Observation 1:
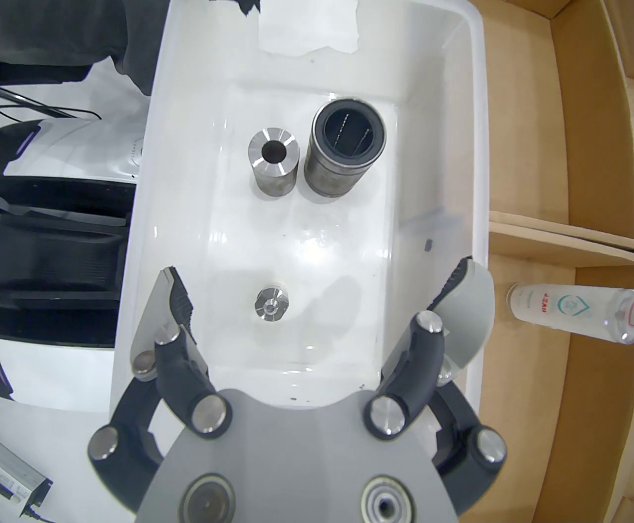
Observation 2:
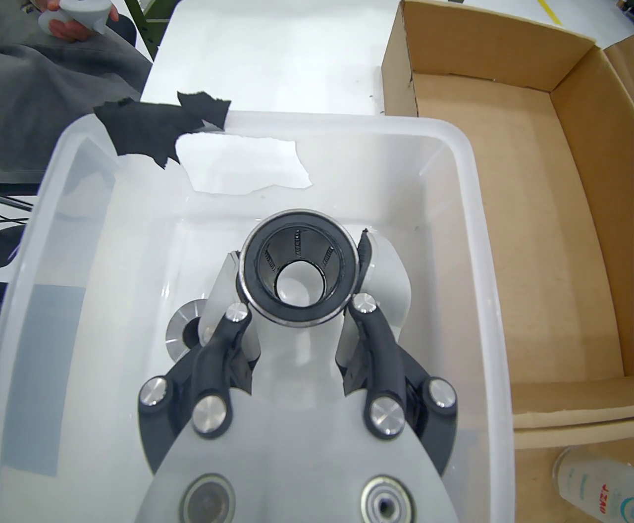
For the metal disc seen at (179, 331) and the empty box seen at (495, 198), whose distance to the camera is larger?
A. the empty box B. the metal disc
A.
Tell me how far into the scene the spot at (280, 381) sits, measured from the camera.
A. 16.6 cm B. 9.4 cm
A.
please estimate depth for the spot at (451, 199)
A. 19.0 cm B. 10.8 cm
B.
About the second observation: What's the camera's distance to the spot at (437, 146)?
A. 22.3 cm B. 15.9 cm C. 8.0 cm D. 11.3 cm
D.
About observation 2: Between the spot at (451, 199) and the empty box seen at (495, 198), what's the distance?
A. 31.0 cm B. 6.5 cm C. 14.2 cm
C.
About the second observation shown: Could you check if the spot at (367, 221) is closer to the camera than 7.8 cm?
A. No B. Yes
A.
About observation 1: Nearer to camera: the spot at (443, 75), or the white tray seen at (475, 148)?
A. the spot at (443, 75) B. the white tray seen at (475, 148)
B.
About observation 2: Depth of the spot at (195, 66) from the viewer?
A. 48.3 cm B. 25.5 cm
B.
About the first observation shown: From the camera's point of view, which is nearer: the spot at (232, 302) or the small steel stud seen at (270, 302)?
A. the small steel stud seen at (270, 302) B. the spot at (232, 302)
A.
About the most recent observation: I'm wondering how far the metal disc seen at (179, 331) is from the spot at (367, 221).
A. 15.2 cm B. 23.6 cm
A.
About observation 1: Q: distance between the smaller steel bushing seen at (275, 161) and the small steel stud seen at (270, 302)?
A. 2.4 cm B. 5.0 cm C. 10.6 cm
C.
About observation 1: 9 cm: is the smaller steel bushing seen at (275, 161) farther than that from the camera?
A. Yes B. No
A.
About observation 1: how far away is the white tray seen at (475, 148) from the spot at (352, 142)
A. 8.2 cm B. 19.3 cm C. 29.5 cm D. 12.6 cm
A.
